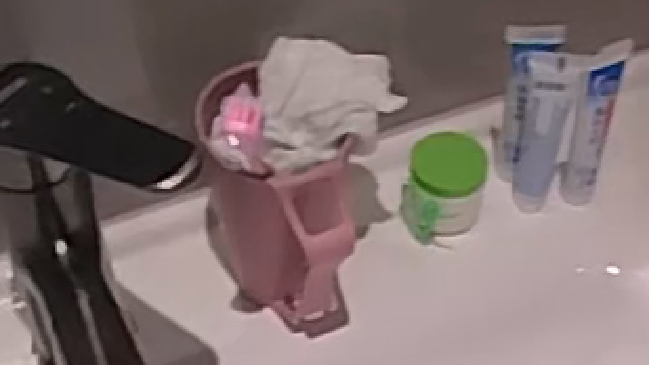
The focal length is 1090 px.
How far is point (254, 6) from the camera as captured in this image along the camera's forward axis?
0.660 meters

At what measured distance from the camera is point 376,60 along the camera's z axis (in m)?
0.518

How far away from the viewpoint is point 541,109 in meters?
0.569

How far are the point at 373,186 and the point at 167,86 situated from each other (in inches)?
5.24

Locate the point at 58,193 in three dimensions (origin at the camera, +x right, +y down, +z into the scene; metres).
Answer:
(-0.111, 0.005, 0.462)

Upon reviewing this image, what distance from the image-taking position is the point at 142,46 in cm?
62.7

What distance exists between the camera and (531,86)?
56.4 cm

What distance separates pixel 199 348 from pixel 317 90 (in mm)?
147

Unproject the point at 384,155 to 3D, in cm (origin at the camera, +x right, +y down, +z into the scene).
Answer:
(3.6, -1.6, 64.6)

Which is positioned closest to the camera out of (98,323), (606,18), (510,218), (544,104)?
(98,323)

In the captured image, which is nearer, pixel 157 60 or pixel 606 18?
pixel 157 60

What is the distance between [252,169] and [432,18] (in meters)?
0.255

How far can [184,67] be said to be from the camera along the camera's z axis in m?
0.643

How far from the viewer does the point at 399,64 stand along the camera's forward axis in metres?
0.703

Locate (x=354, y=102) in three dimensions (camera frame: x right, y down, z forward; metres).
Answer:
(0.014, -0.038, 0.512)

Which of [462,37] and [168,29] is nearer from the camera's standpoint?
[168,29]

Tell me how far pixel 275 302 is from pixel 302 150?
0.099 meters

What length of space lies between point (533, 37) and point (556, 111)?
41 mm

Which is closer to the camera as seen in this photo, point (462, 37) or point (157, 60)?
point (157, 60)

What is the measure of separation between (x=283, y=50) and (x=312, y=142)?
4.7 cm

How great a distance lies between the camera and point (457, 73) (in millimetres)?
712

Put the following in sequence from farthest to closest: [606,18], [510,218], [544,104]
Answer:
[606,18]
[510,218]
[544,104]

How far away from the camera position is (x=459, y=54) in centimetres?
71.0
